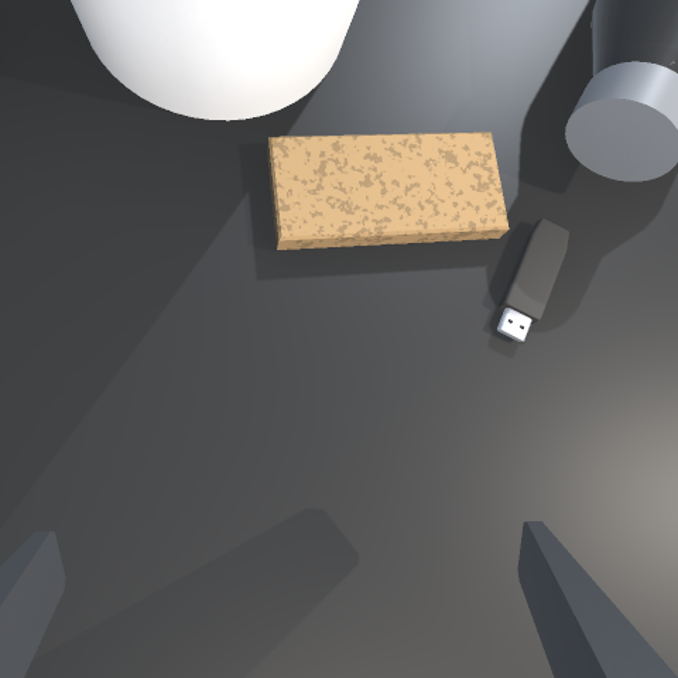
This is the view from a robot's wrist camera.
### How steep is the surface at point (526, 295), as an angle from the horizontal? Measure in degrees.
0

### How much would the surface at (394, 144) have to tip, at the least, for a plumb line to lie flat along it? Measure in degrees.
90

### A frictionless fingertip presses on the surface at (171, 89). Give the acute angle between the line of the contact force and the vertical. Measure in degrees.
85

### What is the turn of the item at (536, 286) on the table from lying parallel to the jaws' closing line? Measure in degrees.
64

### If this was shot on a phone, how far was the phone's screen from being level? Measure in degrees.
16

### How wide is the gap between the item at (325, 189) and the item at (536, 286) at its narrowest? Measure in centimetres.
0.7

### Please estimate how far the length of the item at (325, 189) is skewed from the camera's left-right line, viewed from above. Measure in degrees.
7

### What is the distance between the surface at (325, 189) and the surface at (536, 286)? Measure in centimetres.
6.4

